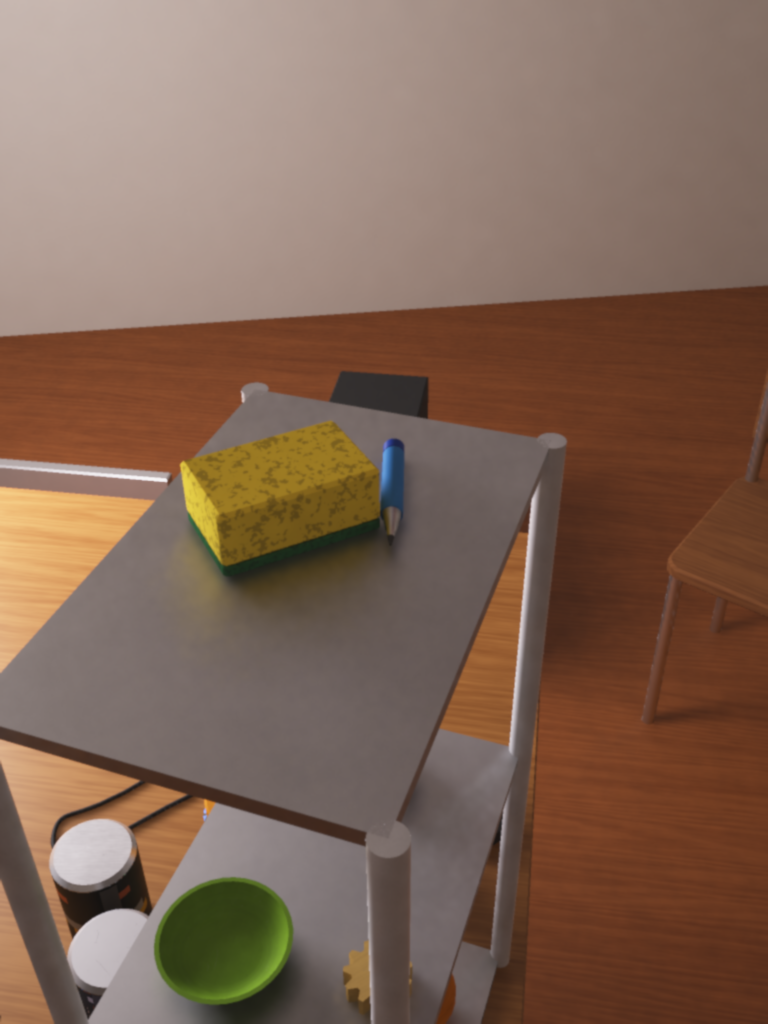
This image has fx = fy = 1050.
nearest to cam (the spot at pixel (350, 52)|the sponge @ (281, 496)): sponge @ (281, 496)
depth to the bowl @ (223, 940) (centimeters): 65.0
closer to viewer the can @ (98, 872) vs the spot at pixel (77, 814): can @ (98, 872)
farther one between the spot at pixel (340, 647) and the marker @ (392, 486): marker @ (392, 486)
